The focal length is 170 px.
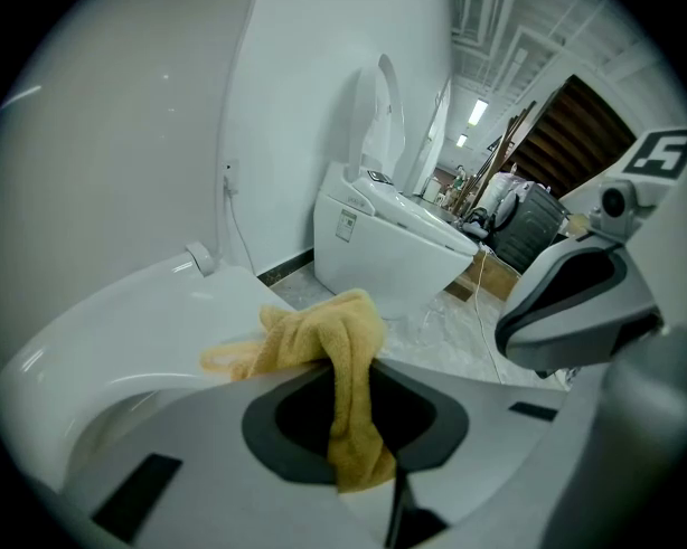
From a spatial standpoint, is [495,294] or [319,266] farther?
[495,294]

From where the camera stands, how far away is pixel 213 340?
0.098 meters

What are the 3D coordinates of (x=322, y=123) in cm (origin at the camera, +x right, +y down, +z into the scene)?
(-7.2, -51.0, 45.6)

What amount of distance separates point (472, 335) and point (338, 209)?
0.985 m

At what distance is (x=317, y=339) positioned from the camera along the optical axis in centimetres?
9.4

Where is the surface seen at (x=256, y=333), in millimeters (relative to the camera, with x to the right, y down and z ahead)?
(-67, 46, 118)

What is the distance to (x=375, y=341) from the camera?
0.321ft

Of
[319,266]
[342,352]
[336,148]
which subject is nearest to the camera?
[342,352]

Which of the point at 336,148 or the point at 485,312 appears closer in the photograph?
the point at 336,148

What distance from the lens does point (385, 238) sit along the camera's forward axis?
519 mm

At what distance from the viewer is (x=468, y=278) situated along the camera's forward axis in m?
1.166

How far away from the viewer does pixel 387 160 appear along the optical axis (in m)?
0.723

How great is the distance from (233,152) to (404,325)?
2.843 ft

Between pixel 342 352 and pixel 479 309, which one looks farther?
pixel 479 309

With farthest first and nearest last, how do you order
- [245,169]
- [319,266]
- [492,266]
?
[492,266] > [319,266] > [245,169]

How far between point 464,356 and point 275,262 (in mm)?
979

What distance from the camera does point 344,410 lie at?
8.4 cm

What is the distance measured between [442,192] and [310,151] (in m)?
5.277

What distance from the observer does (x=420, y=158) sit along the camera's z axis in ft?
7.164

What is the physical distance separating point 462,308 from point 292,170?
1235 mm

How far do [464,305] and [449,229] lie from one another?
2.554ft

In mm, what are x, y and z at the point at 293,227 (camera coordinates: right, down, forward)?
(-200, -189, 652)

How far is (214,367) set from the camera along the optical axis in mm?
93
